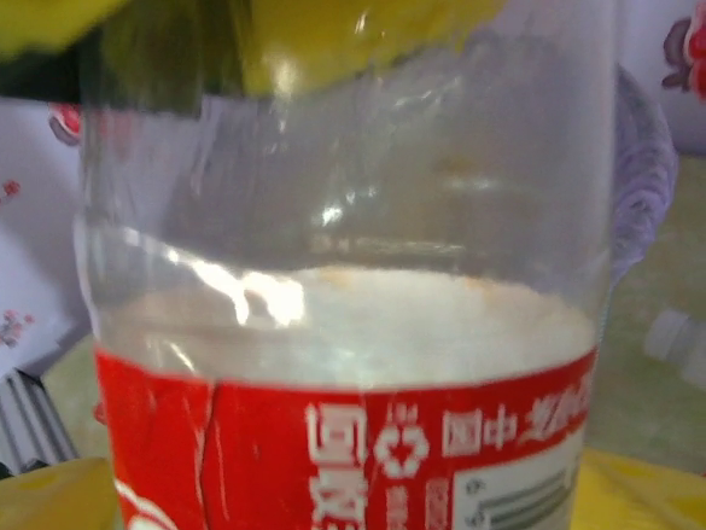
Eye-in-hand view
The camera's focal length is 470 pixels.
how far away is the bottle at (675, 341) from the camera in this shot
1) 68.3 cm
2) 40.0 cm
Answer:
2
Please say if the bottle at (675, 341) is on the left or right of the tool.
1) right
2) left
Answer:
1
